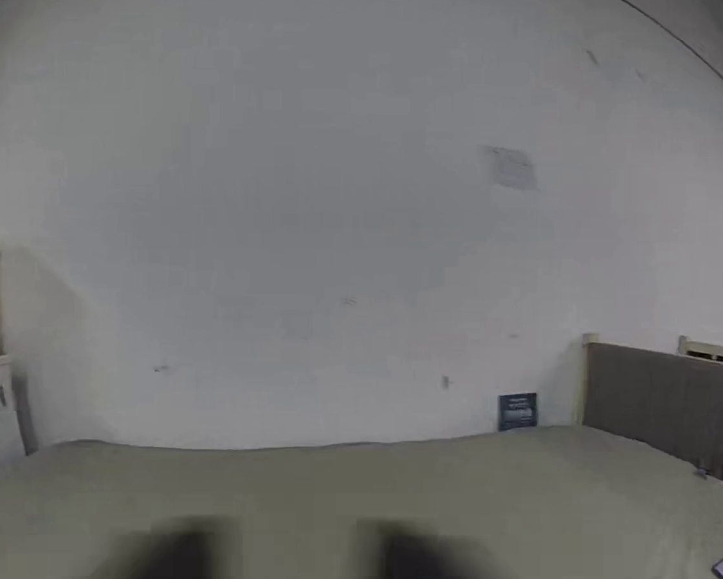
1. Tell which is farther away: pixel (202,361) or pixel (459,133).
pixel (459,133)
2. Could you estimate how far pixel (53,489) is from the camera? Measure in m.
0.57
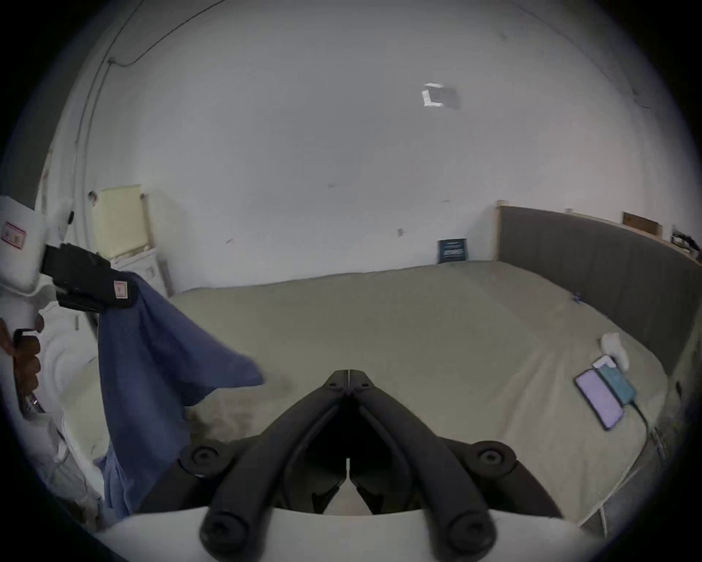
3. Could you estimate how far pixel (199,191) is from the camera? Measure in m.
0.97
